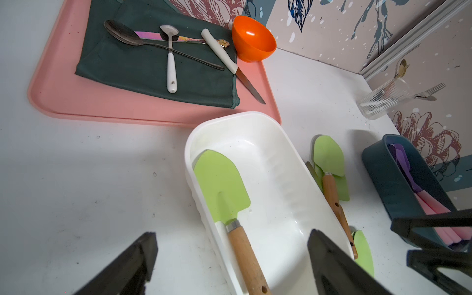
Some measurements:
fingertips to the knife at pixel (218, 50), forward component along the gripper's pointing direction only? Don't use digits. fourteen inches
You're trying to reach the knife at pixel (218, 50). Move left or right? left
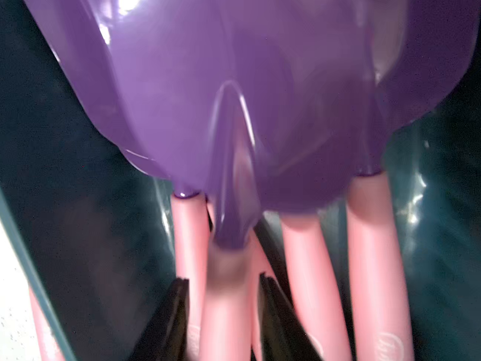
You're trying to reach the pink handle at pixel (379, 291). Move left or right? right
